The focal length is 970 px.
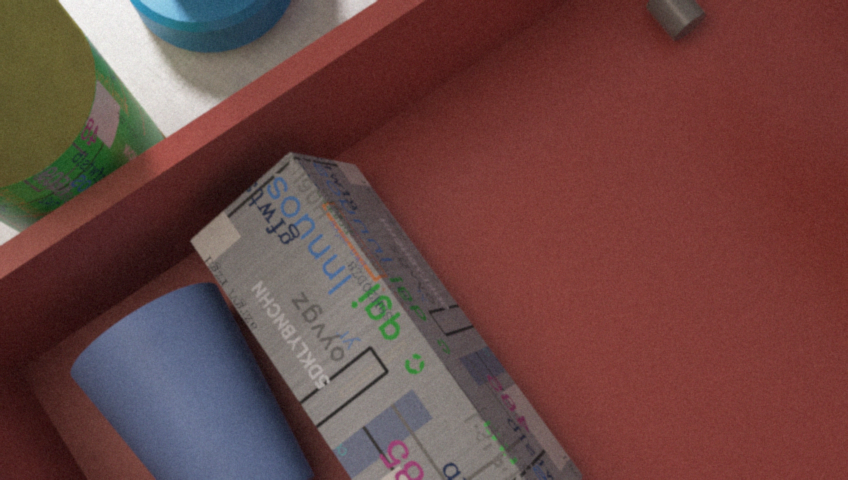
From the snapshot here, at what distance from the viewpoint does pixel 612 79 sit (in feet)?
1.82

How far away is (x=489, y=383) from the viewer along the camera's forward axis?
17.98 inches

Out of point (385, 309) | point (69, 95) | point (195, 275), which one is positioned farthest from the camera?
point (195, 275)

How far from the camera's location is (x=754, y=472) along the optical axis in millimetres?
505

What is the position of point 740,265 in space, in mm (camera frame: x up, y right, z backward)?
(-14, 173, -531)

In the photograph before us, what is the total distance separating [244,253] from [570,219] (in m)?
0.19

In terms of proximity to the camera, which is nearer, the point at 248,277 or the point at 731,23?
the point at 248,277

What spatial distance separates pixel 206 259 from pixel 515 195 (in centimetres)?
17.8

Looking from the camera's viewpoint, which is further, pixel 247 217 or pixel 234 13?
pixel 234 13

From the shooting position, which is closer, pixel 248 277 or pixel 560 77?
pixel 248 277

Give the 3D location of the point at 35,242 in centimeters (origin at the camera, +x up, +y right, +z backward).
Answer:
(-0.1, -16.6, -41.5)

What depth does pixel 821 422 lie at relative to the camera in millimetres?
511

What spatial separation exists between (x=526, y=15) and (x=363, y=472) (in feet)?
0.88

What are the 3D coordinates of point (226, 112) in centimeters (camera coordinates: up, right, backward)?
(5.6, -8.7, -42.8)

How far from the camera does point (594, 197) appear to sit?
54.0cm

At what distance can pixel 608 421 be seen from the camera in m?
0.51

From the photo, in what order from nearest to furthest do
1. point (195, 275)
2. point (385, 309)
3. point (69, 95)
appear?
1. point (69, 95)
2. point (385, 309)
3. point (195, 275)

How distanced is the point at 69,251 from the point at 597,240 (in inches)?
10.77

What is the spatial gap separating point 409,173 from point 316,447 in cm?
15.8

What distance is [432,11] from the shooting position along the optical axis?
0.46m

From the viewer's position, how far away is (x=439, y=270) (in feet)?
1.74

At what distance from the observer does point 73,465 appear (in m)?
0.50

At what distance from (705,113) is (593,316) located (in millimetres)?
135
